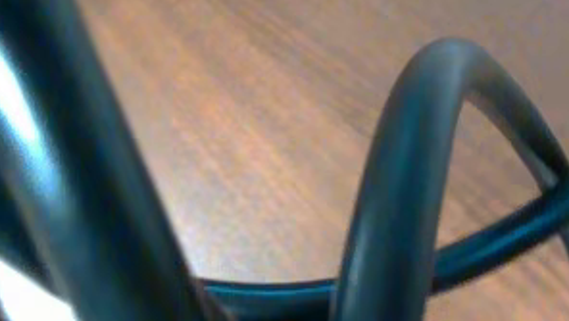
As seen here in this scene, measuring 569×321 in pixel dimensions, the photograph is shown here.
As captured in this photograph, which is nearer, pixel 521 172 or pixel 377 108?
pixel 521 172

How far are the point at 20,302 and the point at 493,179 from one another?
1.234 feet

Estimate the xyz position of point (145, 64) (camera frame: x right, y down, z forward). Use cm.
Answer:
(-13.4, -9.3, 59.6)

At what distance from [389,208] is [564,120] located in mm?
379

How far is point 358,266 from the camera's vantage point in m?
0.07

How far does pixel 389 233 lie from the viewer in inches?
2.57

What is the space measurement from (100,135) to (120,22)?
2.068 ft

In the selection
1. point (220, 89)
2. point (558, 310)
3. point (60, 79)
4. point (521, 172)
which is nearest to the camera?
point (60, 79)

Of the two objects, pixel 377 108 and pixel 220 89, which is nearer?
pixel 377 108

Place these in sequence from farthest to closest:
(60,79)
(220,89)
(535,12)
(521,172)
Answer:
1. (220,89)
2. (535,12)
3. (521,172)
4. (60,79)

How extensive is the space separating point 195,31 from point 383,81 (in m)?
0.21

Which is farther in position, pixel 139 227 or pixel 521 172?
pixel 521 172

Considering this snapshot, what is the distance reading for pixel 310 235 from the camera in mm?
437

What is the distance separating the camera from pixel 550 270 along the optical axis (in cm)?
36.3

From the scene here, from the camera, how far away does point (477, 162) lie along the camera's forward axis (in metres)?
0.41

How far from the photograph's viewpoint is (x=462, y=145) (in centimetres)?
42.5

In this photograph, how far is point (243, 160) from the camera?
0.49 m

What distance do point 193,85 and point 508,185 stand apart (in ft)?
0.94

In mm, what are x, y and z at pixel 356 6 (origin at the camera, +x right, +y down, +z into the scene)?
(62, -132, 526)

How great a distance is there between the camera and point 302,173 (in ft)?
1.52

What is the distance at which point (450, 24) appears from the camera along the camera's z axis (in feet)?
1.57

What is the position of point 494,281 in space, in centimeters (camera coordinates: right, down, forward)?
(12.4, 7.1, 37.3)

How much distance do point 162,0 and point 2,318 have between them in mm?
333
